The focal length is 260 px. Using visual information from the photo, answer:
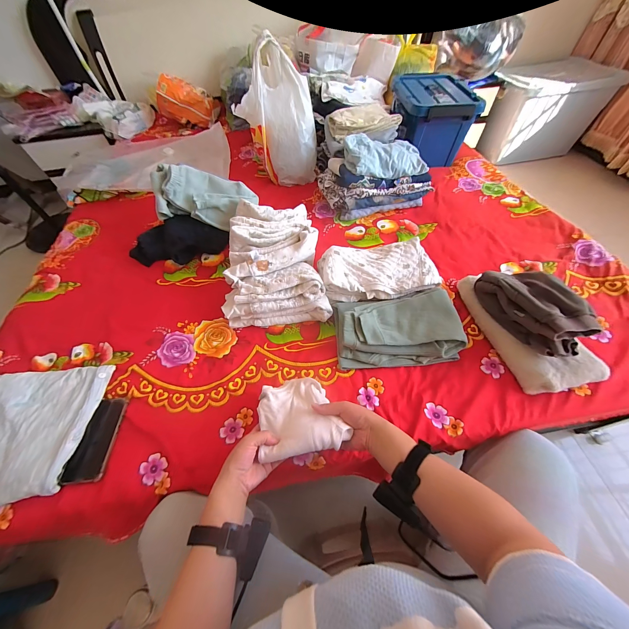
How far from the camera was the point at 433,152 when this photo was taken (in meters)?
1.106

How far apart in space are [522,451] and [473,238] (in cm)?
63.0

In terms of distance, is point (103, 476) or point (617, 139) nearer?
point (103, 476)

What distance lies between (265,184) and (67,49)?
1.351 m

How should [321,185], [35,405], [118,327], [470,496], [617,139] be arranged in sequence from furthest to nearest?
[617,139]
[321,185]
[118,327]
[35,405]
[470,496]

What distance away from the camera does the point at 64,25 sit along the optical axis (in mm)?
1241

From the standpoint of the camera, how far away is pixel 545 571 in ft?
0.718

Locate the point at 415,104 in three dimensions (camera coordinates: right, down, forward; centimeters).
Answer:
(36.9, -76.6, 96.2)

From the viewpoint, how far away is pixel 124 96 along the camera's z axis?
1.515 m

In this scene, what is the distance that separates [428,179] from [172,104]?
4.533 feet

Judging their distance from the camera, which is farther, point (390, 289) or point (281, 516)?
point (281, 516)

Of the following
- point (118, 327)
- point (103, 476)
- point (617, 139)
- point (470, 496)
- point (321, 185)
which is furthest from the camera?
point (617, 139)

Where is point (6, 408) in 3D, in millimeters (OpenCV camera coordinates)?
(-633, 193, 543)

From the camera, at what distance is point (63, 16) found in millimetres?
1236

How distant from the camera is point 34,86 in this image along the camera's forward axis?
4.666 feet

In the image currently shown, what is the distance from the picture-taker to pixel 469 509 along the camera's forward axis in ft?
1.055

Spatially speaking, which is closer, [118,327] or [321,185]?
[118,327]

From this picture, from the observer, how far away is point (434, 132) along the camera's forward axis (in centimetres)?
105.2

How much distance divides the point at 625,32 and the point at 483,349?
250.8cm

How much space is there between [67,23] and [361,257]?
6.184ft

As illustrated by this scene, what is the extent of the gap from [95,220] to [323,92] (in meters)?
0.997

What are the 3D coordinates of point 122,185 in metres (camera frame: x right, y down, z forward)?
(-0.807, -0.543, 1.109)

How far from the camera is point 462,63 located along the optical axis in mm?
1475
